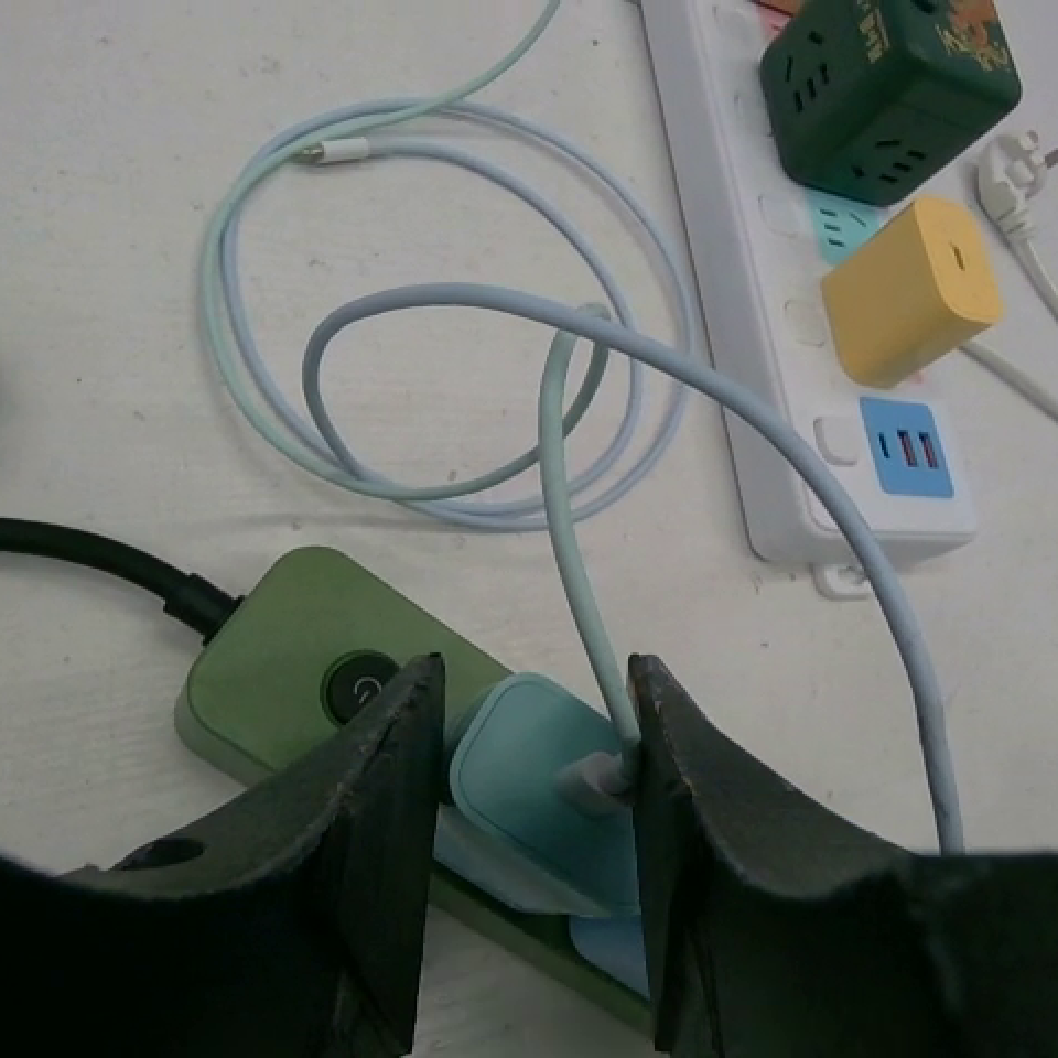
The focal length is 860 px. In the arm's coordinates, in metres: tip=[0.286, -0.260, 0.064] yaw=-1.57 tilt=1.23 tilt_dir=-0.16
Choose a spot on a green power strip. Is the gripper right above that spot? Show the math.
Green power strip: at (318, 638)
Where the gripper would land: (542, 678)
Error right in the image ≈ -0.033 m
Error up in the image ≈ 0.013 m
Image right, in the arm's axes = (cos(yaw), sin(yaw)) = (cos(-1.57), sin(-1.57)) = (0.001, -1.000)
Image up, in the arm's axes = (-sin(yaw), cos(yaw)) = (1.000, 0.001)
Move = error right * image right + error up * image up = -0.033 * (0.001, -1.000) + 0.013 * (1.000, 0.001) = (0.013, 0.033) m
Target = tip + move = (0.286, -0.260) + (0.013, 0.033) = (0.299, -0.227) m
Length of the move = sqrt(0.013^2 + 0.033^2) = 0.035 m
Lined up (within 0.02 m)? 0.035 >= 0.02, so no
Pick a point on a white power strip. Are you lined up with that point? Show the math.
White power strip: at (763, 236)
Where the gripper would land: (542, 678)
Error right in the image ≈ 0.093 m
Error up in the image ≈ 0.158 m
Image right, in the arm's axes = (cos(yaw), sin(yaw)) = (cos(-1.57), sin(-1.57)) = (0.001, -1.000)
Image up, in the arm's axes = (-sin(yaw), cos(yaw)) = (1.000, 0.001)
Move = error right * image right + error up * image up = 0.093 * (0.001, -1.000) + 0.158 * (1.000, 0.001) = (0.158, -0.093) m
Target = tip + move = (0.286, -0.260) + (0.158, -0.093) = (0.444, -0.353) m
Length of the move = sqrt(0.158^2 + (-0.093)^2) = 0.183 m
Lined up (within 0.02 m)? 0.183 >= 0.02, so no
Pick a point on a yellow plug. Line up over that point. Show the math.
Yellow plug: at (915, 292)
Where the gripper would land: (542, 678)
Error right in the image ≈ 0.119 m
Error up in the image ≈ 0.123 m
Image right, in the arm's axes = (cos(yaw), sin(yaw)) = (cos(-1.57), sin(-1.57)) = (0.001, -1.000)
Image up, in the arm's axes = (-sin(yaw), cos(yaw)) = (1.000, 0.001)
Move = error right * image right + error up * image up = 0.119 * (0.001, -1.000) + 0.123 * (1.000, 0.001) = (0.123, -0.119) m
Target = tip + move = (0.286, -0.260) + (0.123, -0.119) = (0.409, -0.379) m
Length of the move = sqrt(0.123^2 + (-0.119)^2) = 0.171 m
Lined up before moving (within 0.02 m)? 0.171 >= 0.02, so no
